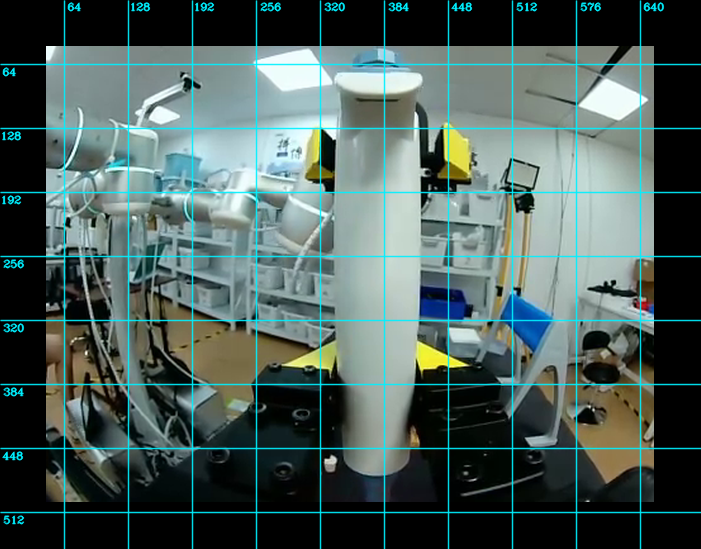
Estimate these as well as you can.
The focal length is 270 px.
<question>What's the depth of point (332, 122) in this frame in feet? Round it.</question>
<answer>Looks like 9 ft.</answer>
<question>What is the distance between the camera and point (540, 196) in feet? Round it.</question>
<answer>7 ft.</answer>
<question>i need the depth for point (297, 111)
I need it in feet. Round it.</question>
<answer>Roughly 9 ft.</answer>
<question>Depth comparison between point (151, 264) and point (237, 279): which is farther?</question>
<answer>Point (237, 279) is farther.</answer>
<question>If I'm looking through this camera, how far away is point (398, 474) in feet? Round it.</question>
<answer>It's roughly 1 ft from the lens.</answer>
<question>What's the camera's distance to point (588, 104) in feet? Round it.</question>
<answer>Roughly 4 ft.</answer>
